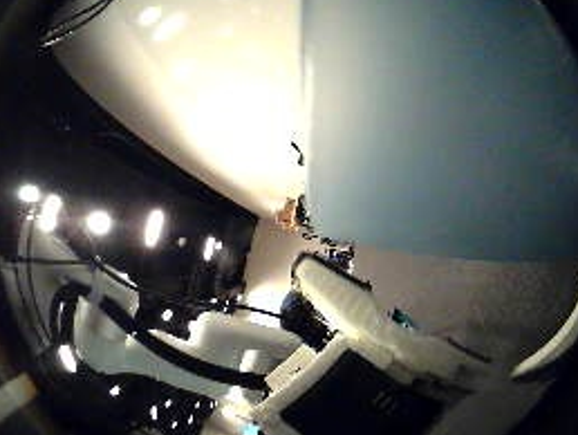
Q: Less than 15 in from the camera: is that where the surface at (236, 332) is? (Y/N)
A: Y.
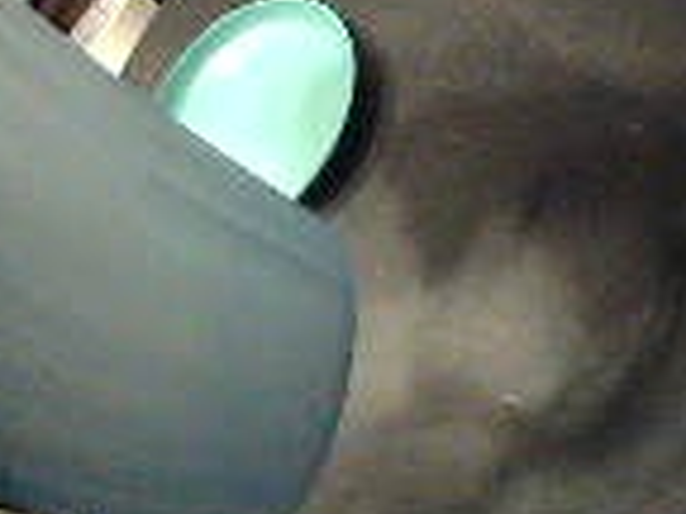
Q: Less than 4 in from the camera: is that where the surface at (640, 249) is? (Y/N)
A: N.
